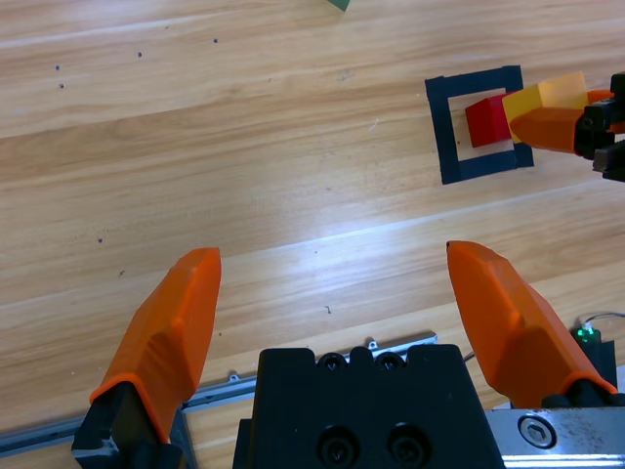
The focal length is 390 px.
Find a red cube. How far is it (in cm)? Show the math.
Location: (486, 121)
Edges: (484, 99), (494, 142)
Apparent size = sqrt((494 - 484)**2 + (142 - 99)**2) = 44 px
Real size ~ 4.0 cm
Depth = focal length * real size / apparent size = 390 * 4.0 / 44 = 35.5 cm
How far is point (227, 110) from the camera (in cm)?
34.7
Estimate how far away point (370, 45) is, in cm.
36.0
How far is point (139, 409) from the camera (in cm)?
8.1
